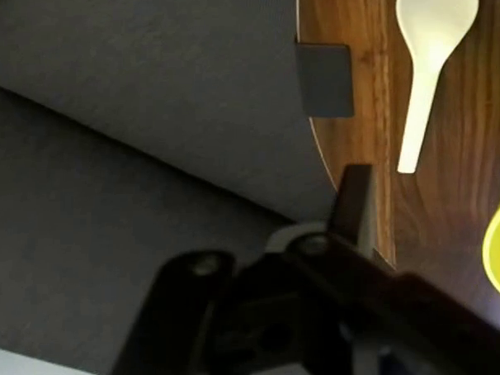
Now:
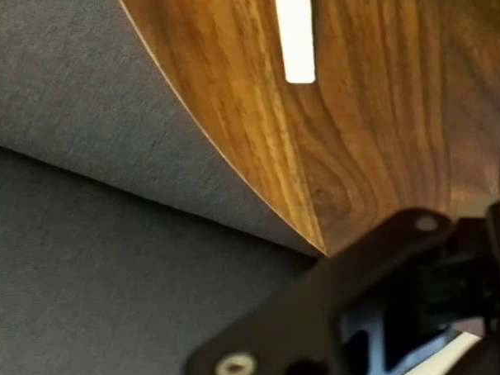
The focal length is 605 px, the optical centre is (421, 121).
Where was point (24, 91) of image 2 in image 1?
[97, 75]
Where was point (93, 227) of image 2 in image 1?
[143, 196]
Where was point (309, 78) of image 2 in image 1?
[411, 171]
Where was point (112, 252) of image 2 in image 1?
[158, 219]
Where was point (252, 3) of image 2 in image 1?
[387, 130]
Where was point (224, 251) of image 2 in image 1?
[252, 226]
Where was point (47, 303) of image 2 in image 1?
[101, 260]
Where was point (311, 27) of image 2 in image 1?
[418, 145]
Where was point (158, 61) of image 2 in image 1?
[322, 154]
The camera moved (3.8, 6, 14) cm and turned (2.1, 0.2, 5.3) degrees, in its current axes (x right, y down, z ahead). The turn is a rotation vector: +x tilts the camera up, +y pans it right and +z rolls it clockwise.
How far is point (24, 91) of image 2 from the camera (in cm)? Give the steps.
Same point in image 1: (97, 75)
Lens distortion: small
Without the rotation = (97, 75) rotated by (-2.1, -0.2, -5.3) degrees = (93, 127)
Disparity in x = 93 - 24 = 69 px
Pixels from centre = 93 - 421 = -328 px
Depth = (focal length * move right - pixels from centre * move ahead) / disparity = (605 * 3.8 - (-328) * 14) / 69 = (2299 - (-4592)) / 69 = 6891 / 69 = 99.9 cm
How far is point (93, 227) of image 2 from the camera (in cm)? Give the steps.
Same point in image 1: (143, 196)
Lens distortion: small
Without the rotation = (143, 196) rotated by (-2.1, -0.2, -5.3) degrees = (148, 244)
Disparity in x = 148 - 93 = 55 px
Pixels from centre = 148 - 421 = -273 px
Depth = (focal length * move right - pixels from centre * move ahead) / disparity = (605 * 3.8 - (-273) * 14) / 55 = (2299 - (-3822)) / 55 = 6121 / 55 = 111.3 cm
